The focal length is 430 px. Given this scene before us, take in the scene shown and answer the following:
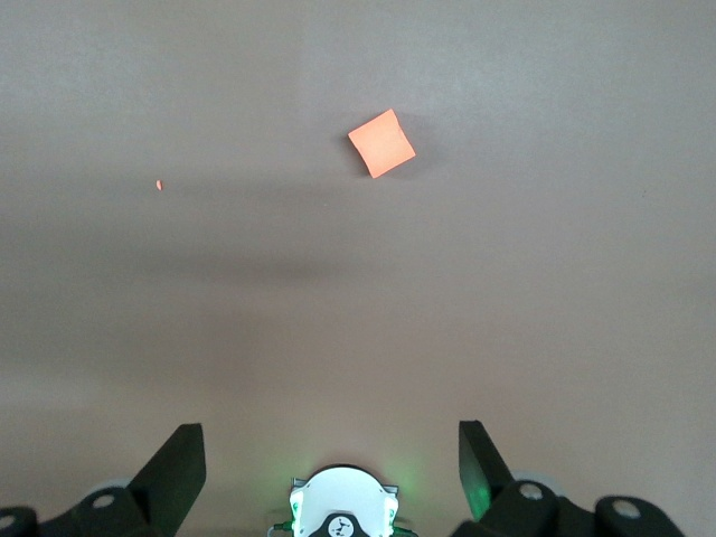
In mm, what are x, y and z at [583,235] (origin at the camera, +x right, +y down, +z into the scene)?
(310, -48, 600)

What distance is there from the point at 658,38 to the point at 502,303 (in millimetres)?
381

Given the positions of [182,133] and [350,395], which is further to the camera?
[350,395]

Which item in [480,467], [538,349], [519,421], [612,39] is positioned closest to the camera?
[480,467]

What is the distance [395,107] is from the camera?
55.5 cm

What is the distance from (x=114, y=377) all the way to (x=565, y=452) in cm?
75.7

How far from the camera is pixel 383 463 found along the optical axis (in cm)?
74.0

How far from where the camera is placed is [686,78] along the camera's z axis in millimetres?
532

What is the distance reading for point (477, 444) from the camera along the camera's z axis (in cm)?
12.9

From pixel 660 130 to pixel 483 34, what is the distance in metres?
0.26

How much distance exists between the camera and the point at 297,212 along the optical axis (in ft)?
1.98

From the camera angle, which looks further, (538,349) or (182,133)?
(538,349)

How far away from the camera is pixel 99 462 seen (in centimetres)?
76.1

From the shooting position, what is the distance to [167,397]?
27.96 inches

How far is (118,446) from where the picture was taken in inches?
29.46

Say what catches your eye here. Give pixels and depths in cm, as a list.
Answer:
- tiny orange crumb [158, 185]: 59.8 cm
- orange block [382, 143]: 55.4 cm

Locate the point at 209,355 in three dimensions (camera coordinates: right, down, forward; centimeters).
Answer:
(-23.8, 13.4, 68.1)

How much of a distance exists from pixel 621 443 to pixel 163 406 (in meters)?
0.76
